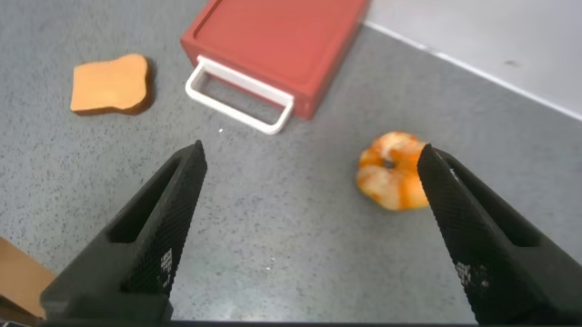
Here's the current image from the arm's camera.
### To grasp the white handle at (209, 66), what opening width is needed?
5.9 cm

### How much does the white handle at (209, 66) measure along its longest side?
15.3 cm

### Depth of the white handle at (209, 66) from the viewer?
41.4 cm

